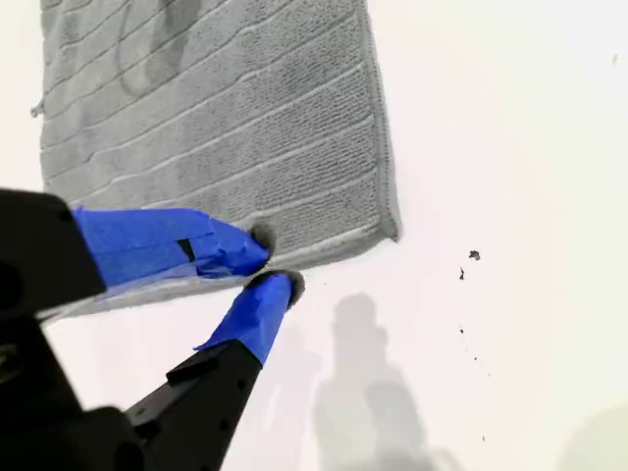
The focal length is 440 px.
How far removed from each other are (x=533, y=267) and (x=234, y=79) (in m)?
0.18

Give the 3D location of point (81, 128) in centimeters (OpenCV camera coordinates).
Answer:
(-18.4, -8.4, 34.7)

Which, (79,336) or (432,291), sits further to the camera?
(79,336)

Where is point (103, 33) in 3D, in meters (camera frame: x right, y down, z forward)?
(-0.171, -0.161, 0.355)

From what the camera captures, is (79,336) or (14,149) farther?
(14,149)

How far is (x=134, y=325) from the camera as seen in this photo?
26.6cm

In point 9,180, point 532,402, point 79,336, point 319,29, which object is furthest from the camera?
point 9,180

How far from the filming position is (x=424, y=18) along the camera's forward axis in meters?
0.19

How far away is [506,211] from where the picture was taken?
159 mm

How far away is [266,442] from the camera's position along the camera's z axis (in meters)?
0.20

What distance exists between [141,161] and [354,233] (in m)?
0.17

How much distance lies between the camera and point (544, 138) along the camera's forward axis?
0.511ft

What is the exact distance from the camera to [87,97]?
0.35m

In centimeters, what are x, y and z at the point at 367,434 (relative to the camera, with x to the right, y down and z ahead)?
(1.9, 7.7, 17.3)

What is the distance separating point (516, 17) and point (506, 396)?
13.8cm

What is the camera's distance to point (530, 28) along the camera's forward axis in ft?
0.54

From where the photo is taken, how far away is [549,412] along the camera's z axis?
144mm

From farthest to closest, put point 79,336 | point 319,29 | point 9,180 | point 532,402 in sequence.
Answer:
point 9,180 → point 79,336 → point 319,29 → point 532,402

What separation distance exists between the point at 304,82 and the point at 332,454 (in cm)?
16.9

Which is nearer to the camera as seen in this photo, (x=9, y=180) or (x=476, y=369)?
(x=476, y=369)

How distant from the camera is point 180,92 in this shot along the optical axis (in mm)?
278

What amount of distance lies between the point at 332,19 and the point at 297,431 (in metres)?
0.19

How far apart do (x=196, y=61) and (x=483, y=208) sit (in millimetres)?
201
